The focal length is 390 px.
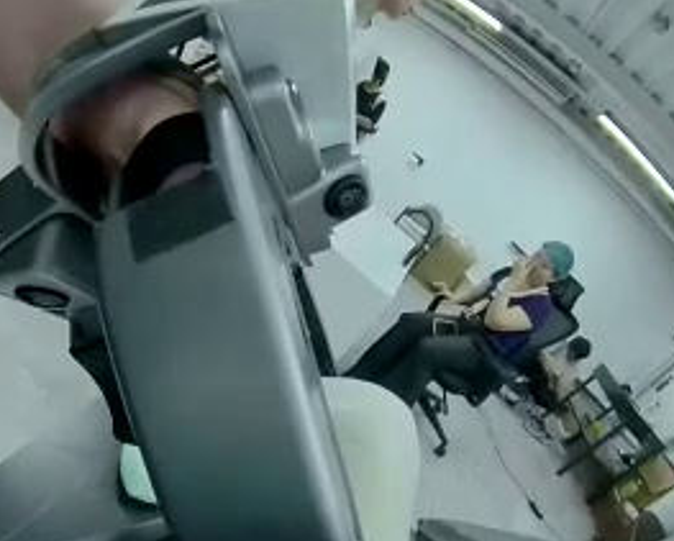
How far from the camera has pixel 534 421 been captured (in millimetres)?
3383

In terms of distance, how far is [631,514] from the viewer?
2264mm

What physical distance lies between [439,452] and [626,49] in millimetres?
3406

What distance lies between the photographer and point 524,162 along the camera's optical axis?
4.59 metres

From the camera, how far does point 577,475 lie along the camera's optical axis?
2.95m

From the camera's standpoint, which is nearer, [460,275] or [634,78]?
[634,78]

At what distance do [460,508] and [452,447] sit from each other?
0.47m

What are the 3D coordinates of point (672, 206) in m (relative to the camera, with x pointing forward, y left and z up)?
(3.846, -3.961, 0.884)

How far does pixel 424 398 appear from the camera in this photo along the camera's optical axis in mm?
2113

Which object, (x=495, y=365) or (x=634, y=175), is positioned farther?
(x=634, y=175)

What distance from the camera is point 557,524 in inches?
82.56

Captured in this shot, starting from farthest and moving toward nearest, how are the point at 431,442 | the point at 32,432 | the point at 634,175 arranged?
1. the point at 634,175
2. the point at 431,442
3. the point at 32,432

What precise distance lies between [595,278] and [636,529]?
12.418 feet

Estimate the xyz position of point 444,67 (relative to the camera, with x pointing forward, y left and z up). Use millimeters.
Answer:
(4737, -1365, 2611)

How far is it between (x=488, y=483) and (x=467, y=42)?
4722 millimetres

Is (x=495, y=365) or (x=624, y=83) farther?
(x=624, y=83)

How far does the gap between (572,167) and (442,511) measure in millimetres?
4408

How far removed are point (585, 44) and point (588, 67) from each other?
20.5cm

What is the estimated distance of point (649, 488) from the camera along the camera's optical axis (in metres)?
2.38

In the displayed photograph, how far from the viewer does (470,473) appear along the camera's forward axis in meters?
2.01

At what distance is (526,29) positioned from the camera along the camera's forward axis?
3722mm

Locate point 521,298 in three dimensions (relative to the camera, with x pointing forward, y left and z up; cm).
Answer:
(177.8, -88.9, -11.9)

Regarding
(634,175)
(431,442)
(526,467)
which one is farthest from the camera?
(634,175)
